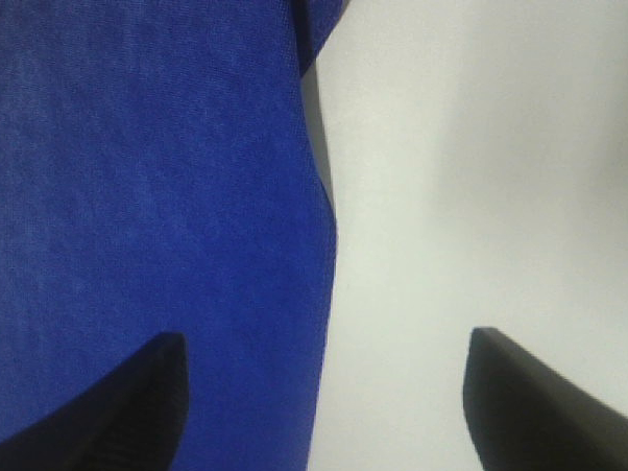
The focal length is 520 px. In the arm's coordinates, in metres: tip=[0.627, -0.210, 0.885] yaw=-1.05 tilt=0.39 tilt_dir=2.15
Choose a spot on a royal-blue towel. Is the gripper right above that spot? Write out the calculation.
Royal-blue towel: at (159, 204)
Where the gripper would land: (429, 196)
Gap right in the picture ~ -0.147 m
Gap up in the picture ~ -0.022 m
Picture right, in the arm's axes = (cos(yaw), sin(yaw)) = (cos(-1.05), sin(-1.05)) = (0.498, -0.867)
Picture up, in the arm's axes = (-sin(yaw), cos(yaw)) = (0.867, 0.498)
Move = gap right * picture right + gap up * picture up = -0.147 * (0.498, -0.867) + (-0.022) * (0.867, 0.498) = (-0.092, 0.116) m
Target = tip + move = (0.627, -0.210) + (-0.092, 0.116) = (0.535, -0.094) m
Length of the move = sqrt((-0.092)**2 + 0.116**2) = 0.148 m
Lined up (within 0.02 m)? 0.148 >= 0.02, so no
